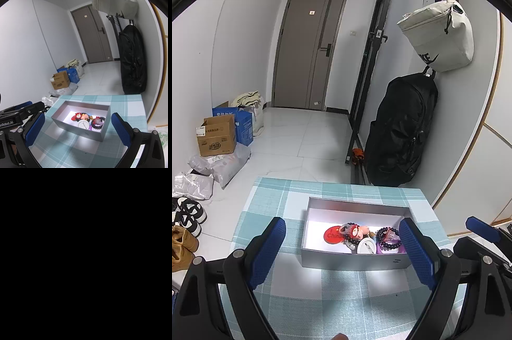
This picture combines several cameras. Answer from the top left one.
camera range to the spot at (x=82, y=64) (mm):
2480
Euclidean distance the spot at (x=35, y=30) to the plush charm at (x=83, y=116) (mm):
1487
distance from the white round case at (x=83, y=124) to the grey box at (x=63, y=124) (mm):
64
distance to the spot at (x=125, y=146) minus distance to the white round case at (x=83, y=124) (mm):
-96
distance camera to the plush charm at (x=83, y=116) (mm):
261
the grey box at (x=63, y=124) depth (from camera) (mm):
216
